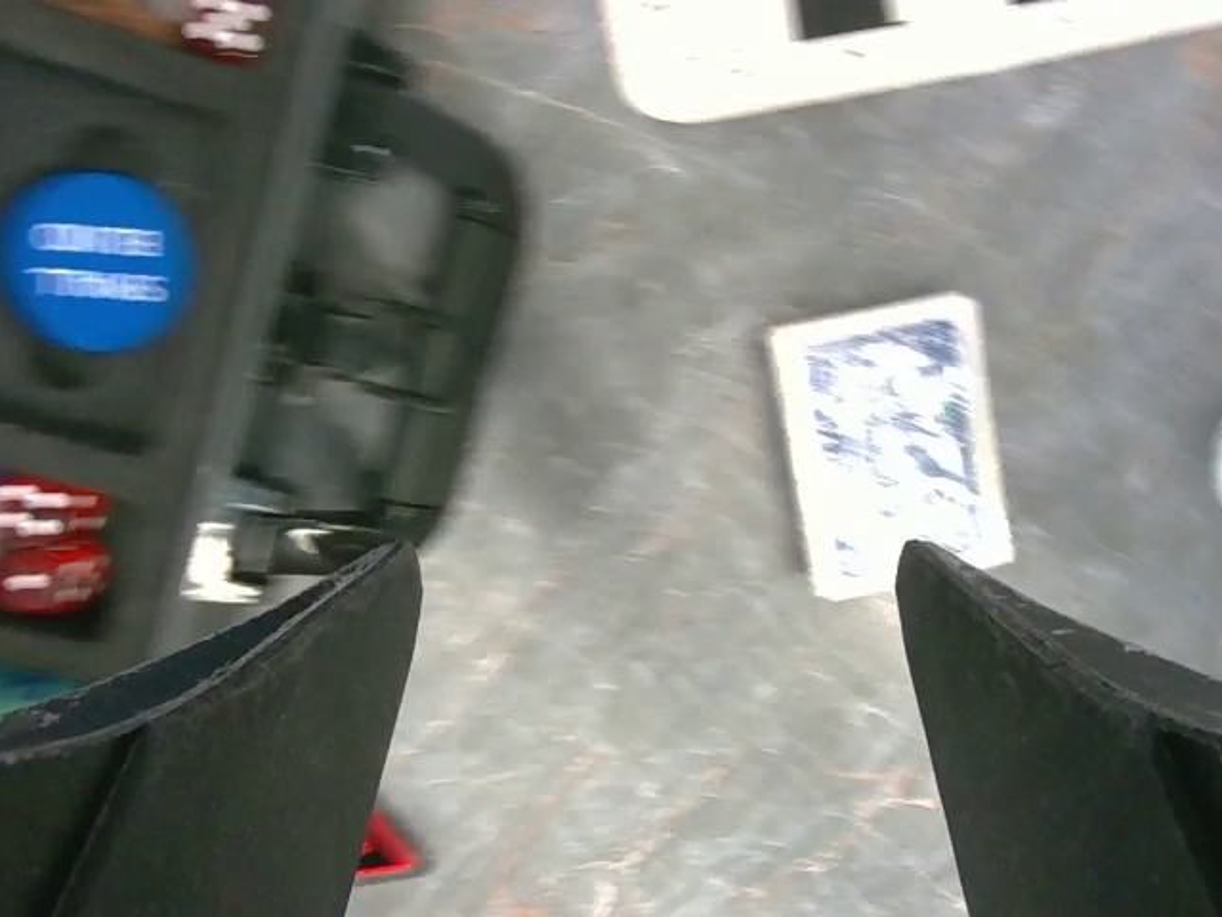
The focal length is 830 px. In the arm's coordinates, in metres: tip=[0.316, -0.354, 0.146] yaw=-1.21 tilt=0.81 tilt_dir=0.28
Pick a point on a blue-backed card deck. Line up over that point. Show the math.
Blue-backed card deck: pixel (877, 367)
Going straight down, the gripper lands at: (627, 487)
Gap right in the image ≈ 0.080 m
Gap up in the image ≈ 0.039 m
Image right, in the arm's axes = (cos(yaw), sin(yaw)) = (cos(-1.21), sin(-1.21)) = (0.353, -0.936)
Image up, in the arm's axes = (-sin(yaw), cos(yaw)) = (0.936, 0.353)
Move = gap right × image right + gap up × image up = 0.080 × (0.353, -0.936) + 0.039 × (0.936, 0.353) = (0.065, -0.061) m
New position = tip + move = (0.316, -0.354) + (0.065, -0.061) = (0.381, -0.415) m
Length of the move = √(0.065² + (-0.061)²) = 0.089 m
Lined up to begin with (within 0.02 m)? 0.089 ≥ 0.02, so no
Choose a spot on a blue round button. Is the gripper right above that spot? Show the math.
Blue round button: pixel (90, 243)
Going straight down, the gripper lands at: (627, 487)
Gap right in the image ≈ -0.144 m
Gap up in the image ≈ 0.072 m
Image right, in the arm's axes = (cos(yaw), sin(yaw)) = (cos(-1.21), sin(-1.21)) = (0.353, -0.936)
Image up, in the arm's axes = (-sin(yaw), cos(yaw)) = (0.936, 0.353)
Move = gap right × image right + gap up × image up = -0.144 × (0.353, -0.936) + 0.072 × (0.936, 0.353) = (0.017, 0.160) m
New position = tip + move = (0.316, -0.354) + (0.017, 0.160) = (0.333, -0.194) m
Length of the move = √(0.017² + 0.160²) = 0.161 m
Lined up (within 0.02 m)? 0.161 ≥ 0.02, so no
